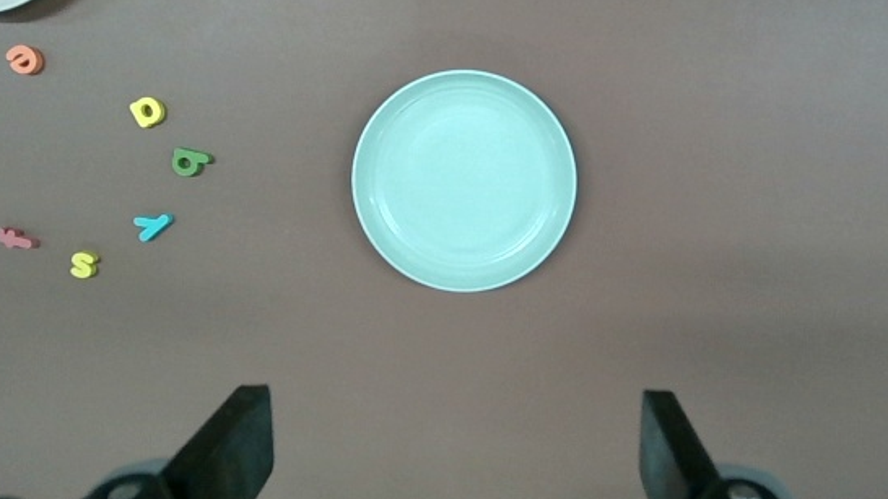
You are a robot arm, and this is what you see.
Question: Along the gripper's forward direction, how far do the fingertips have left to the green plate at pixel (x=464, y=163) (m)?
Answer: 0.418 m

Question: Looking at this wrist-camera photo, should the end effector go up or down to be pointed right at the green plate?
Answer: up

